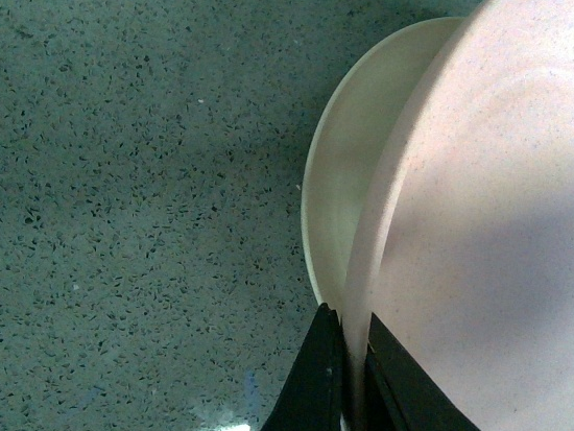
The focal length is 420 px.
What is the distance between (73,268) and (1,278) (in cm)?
2.7

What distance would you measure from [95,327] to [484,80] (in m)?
0.18

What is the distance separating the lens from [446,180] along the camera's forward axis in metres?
0.12

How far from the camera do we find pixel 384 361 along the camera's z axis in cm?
7.7

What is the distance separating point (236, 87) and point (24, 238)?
4.72 inches

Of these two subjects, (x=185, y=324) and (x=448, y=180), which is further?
(x=185, y=324)

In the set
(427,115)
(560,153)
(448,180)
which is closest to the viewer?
(427,115)

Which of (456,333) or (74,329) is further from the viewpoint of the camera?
(74,329)

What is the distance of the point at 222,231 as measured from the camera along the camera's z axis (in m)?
0.21

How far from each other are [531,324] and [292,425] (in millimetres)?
118

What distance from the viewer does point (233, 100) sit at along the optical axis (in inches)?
8.45

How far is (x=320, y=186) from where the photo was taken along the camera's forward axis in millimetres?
205

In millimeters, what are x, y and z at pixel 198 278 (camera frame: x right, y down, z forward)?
(-42, 30, 202)

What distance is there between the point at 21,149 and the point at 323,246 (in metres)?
0.14

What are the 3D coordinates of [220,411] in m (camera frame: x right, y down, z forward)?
(-0.032, 0.096, 0.200)

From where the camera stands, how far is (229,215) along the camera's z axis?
209mm

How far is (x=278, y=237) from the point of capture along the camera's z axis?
0.22m

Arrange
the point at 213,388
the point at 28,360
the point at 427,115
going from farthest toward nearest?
the point at 213,388 > the point at 28,360 > the point at 427,115

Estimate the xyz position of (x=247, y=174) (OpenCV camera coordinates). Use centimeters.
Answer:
(-2.0, -2.1, 21.4)

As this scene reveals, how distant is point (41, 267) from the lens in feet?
0.59

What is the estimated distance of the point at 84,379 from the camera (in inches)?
7.16

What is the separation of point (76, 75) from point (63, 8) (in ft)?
0.10
